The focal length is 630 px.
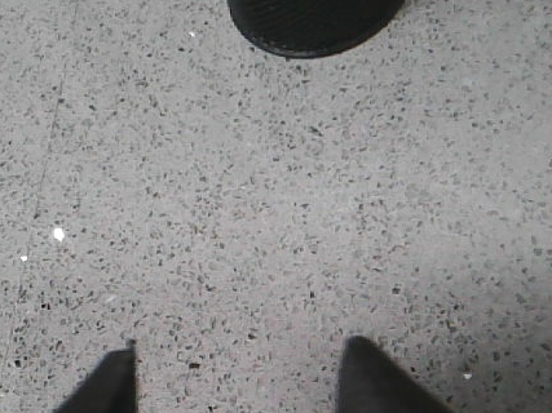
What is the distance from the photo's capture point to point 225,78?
0.923 feet

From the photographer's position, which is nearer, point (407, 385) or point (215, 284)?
point (407, 385)

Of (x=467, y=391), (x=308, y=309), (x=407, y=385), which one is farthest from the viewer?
(x=308, y=309)

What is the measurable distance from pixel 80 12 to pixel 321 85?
0.13 metres

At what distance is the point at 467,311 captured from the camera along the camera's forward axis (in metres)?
0.22

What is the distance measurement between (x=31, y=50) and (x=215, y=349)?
0.592 ft

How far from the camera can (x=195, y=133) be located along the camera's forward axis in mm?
273

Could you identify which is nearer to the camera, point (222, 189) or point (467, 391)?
point (467, 391)

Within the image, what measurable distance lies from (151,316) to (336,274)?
7.3 centimetres

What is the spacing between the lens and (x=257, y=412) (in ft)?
0.73

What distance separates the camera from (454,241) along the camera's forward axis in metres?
0.23

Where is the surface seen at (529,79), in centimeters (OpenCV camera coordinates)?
(9.7, -4.9, 25.3)

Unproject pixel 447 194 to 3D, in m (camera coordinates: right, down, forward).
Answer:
(0.064, -0.004, 0.240)

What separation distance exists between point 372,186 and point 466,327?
6.2cm

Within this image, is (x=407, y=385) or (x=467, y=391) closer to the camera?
(x=407, y=385)

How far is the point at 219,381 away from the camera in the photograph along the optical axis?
0.23 metres

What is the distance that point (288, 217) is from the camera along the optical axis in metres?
0.25

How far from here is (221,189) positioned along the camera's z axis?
0.852 feet

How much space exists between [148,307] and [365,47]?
14.2 centimetres

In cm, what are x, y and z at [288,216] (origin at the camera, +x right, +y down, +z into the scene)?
(0.5, 0.4, 24.9)

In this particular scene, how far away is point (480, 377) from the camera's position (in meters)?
0.21

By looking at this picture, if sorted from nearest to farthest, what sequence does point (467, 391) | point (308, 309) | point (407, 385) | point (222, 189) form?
point (407, 385)
point (467, 391)
point (308, 309)
point (222, 189)

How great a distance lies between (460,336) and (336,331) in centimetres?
4.2
